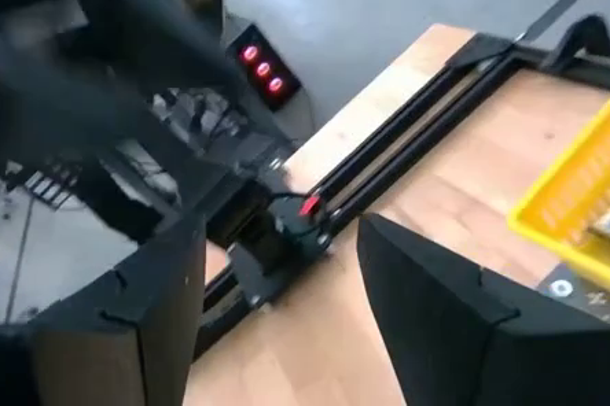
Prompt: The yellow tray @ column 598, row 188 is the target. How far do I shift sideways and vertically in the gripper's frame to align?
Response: 163 mm to the right, 36 mm down

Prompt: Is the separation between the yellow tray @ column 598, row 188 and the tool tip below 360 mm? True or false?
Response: True

